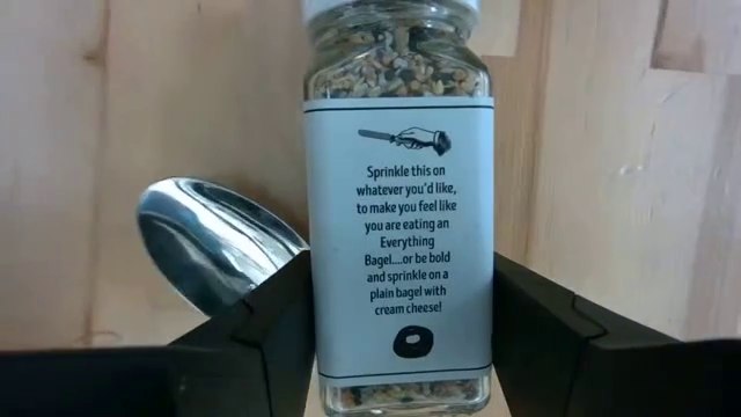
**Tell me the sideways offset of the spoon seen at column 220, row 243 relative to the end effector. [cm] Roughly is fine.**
5 cm to the left

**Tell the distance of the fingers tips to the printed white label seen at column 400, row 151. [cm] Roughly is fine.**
4 cm

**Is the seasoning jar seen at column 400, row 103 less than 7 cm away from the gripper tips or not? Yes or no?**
Yes

